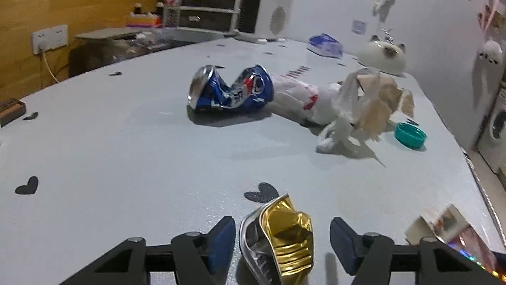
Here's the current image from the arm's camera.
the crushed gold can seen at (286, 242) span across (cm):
4.1
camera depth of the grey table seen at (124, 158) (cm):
21.5
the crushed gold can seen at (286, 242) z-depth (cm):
13.6
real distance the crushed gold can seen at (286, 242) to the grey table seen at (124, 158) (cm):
17.6
